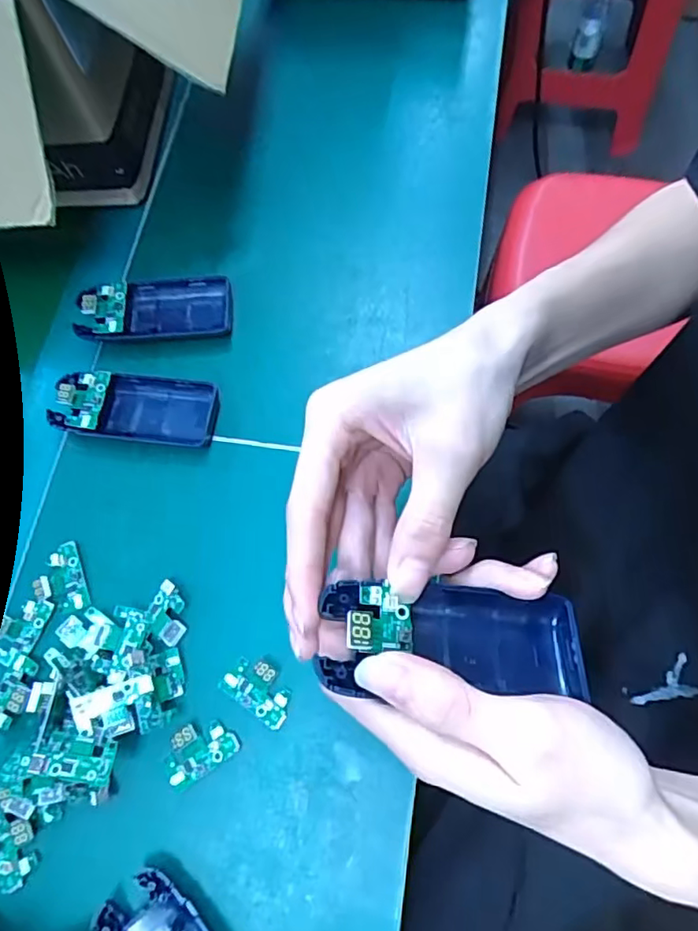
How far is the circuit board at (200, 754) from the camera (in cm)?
30.7
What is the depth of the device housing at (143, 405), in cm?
36.7
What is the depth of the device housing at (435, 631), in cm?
21.9
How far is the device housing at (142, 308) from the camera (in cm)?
38.7
